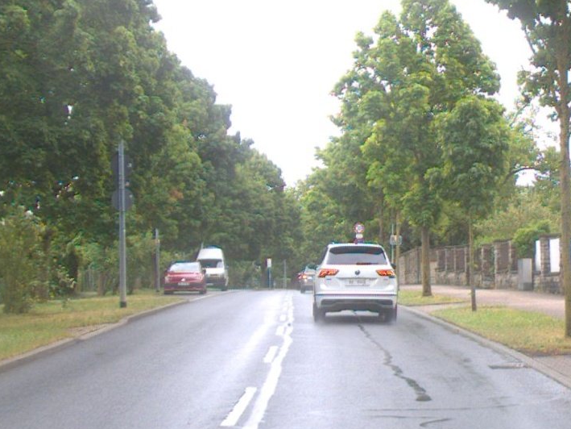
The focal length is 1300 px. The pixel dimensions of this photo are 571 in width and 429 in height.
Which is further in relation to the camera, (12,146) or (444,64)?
(444,64)

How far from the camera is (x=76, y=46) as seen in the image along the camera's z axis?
27.4 m

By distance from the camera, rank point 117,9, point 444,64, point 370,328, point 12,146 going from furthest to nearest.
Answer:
point 444,64, point 117,9, point 12,146, point 370,328

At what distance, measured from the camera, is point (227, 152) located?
79542 mm

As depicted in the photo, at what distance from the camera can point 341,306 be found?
27383 millimetres

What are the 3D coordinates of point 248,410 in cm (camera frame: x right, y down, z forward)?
(-34, 175, 1229)

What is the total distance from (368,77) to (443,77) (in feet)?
7.67

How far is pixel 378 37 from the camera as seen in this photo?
4020 cm

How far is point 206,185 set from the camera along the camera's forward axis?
72.1 metres

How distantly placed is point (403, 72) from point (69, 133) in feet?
45.5

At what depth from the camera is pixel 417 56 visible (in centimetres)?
4007

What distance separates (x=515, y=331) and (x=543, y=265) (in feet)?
76.2

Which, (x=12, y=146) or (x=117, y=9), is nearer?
(x=12, y=146)

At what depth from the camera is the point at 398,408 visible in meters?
12.0

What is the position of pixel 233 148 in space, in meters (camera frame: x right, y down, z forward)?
(-3.10, -3.84, 81.04)

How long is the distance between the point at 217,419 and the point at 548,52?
10.6 metres

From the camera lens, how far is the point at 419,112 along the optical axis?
38074 mm

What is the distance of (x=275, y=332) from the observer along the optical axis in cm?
2329

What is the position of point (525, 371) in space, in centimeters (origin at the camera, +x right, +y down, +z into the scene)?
(296, 185, 1584)

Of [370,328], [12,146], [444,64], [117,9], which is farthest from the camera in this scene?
[444,64]

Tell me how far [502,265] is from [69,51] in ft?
101

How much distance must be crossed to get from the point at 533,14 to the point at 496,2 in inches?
68.1
